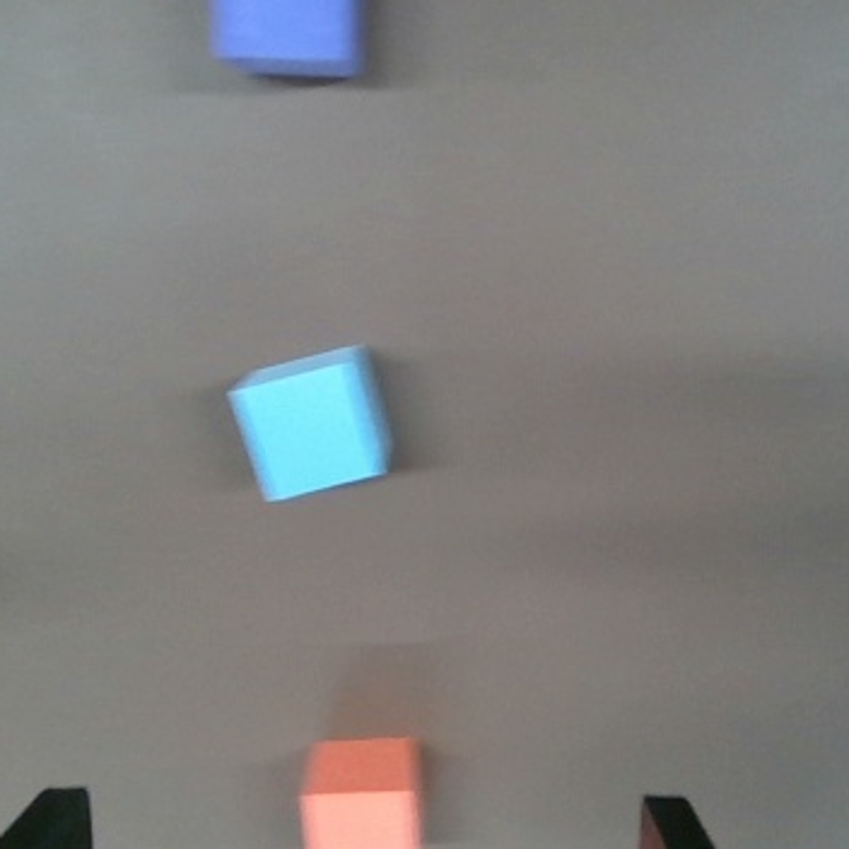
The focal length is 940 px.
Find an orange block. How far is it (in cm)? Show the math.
Location: (362, 799)
Opposite edges: (302, 811), (420, 811)
Span in pixels = 420 - 302 = 118 px
Physical span: about 6.9 cm
Depth = focal length * physical span / span in pixels = 940 * 6.9 / 118 = 55.0 cm
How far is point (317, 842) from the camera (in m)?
0.548
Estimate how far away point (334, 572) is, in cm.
56.1
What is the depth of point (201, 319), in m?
0.518
